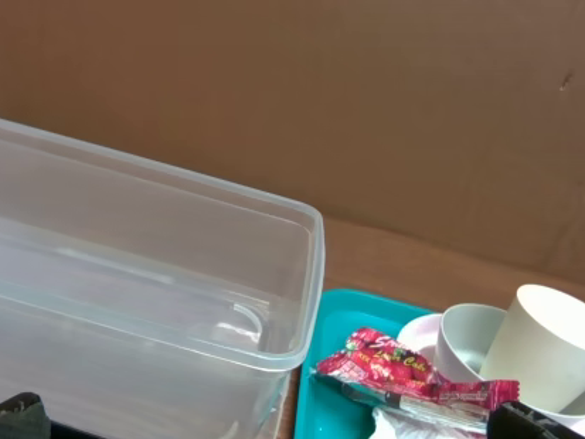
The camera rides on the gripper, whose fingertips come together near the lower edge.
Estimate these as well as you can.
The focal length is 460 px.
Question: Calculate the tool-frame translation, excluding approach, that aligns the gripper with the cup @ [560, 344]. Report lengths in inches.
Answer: 7 inches to the right, 4 inches down

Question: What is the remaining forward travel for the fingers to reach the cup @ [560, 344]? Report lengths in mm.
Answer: 171 millimetres

